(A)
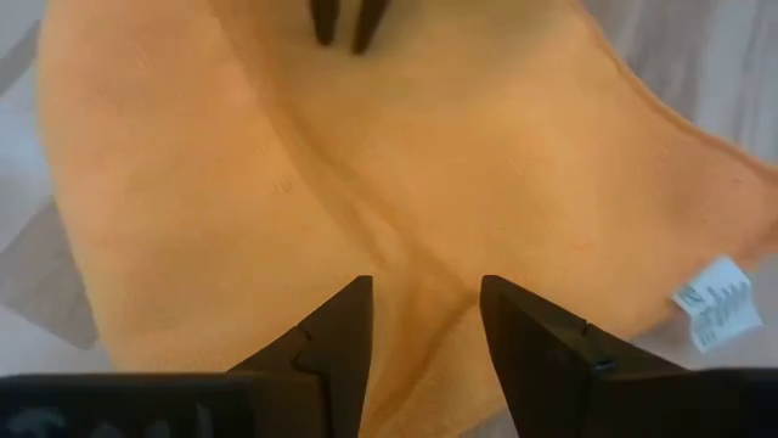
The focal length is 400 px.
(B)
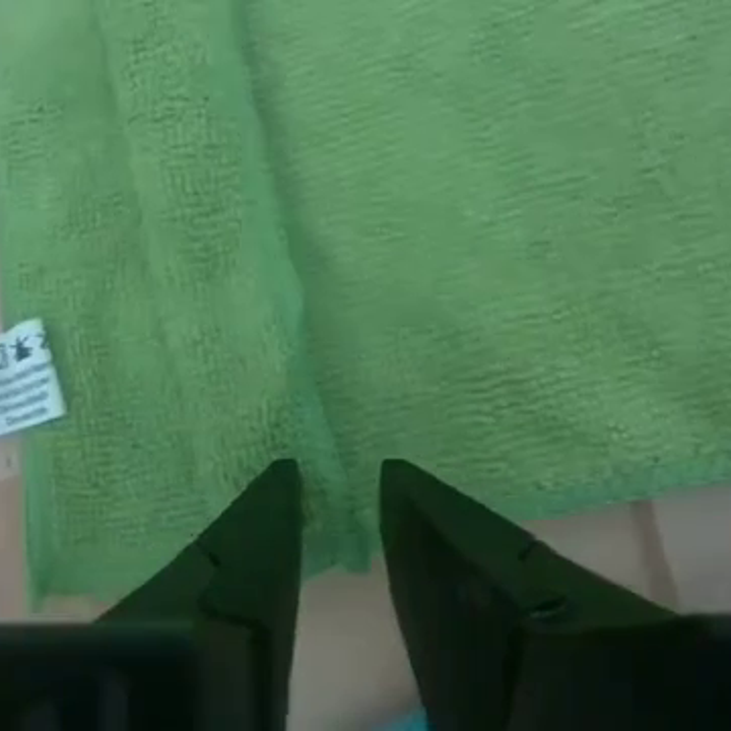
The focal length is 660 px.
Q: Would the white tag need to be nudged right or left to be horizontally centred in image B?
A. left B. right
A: B.
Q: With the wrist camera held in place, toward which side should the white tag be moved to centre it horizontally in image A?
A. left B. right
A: A.
